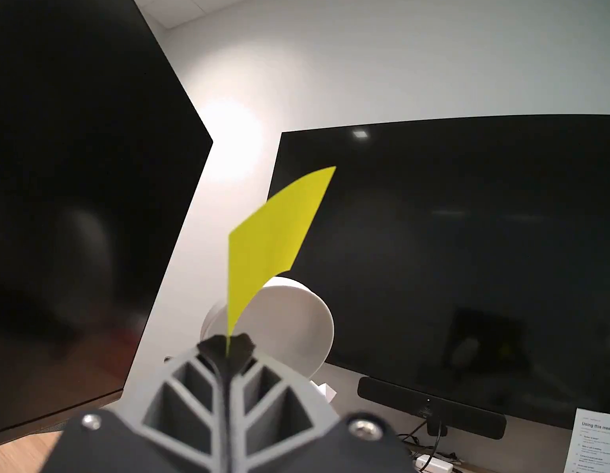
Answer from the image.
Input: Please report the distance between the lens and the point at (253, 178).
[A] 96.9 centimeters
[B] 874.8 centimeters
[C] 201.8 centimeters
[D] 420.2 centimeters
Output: C
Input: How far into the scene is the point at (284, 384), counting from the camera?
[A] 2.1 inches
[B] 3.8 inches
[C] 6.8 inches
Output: B
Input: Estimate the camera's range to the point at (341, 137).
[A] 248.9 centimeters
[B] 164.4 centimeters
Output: B
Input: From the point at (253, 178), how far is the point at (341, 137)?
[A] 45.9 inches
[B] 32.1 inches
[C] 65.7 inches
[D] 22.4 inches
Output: D
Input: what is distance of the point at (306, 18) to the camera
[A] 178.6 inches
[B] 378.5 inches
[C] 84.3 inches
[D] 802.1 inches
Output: C
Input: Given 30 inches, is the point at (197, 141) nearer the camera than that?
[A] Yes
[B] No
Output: A
